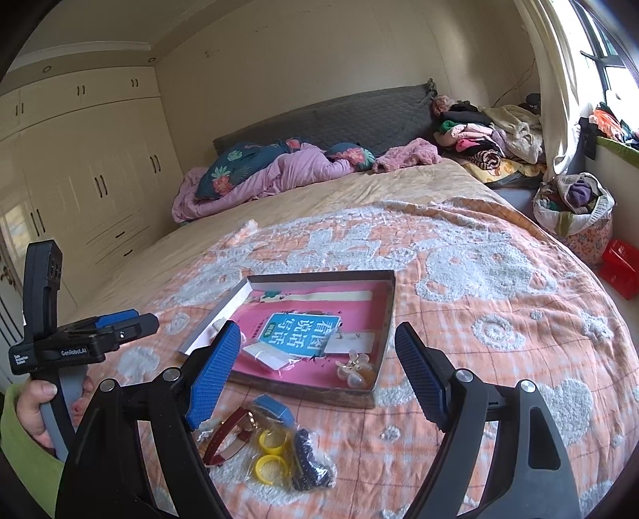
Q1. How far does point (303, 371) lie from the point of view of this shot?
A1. About 30 centimetres.

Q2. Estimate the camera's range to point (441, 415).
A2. About 6 centimetres.

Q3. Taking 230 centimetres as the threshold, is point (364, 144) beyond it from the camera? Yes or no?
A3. No.

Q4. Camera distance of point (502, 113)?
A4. About 111 centimetres.

